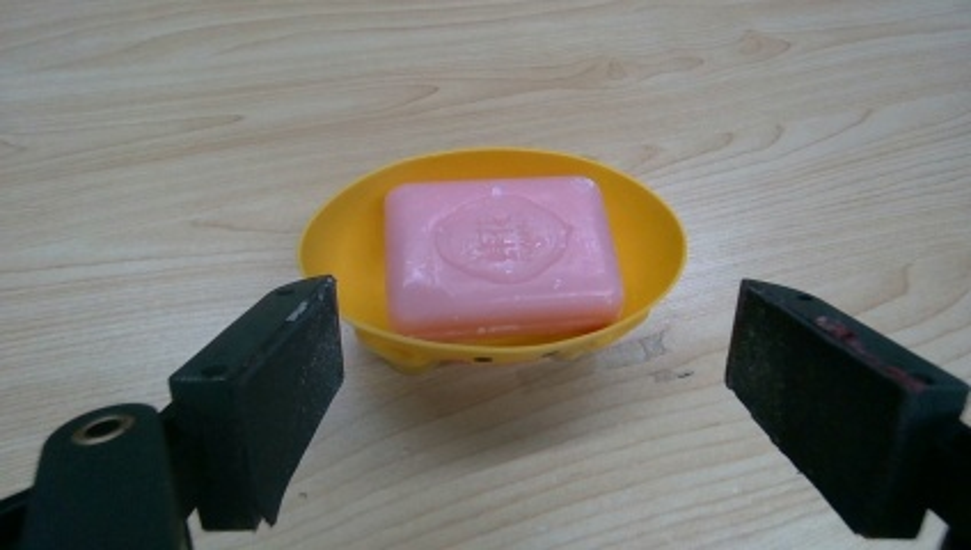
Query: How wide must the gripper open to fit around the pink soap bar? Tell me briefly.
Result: The pink soap bar has a width of 7.4 cm.
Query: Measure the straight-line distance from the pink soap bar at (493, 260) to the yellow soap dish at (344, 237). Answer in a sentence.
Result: The yellow soap dish at (344, 237) lies at a distance from the pink soap bar at (493, 260) of about 5.2 cm.
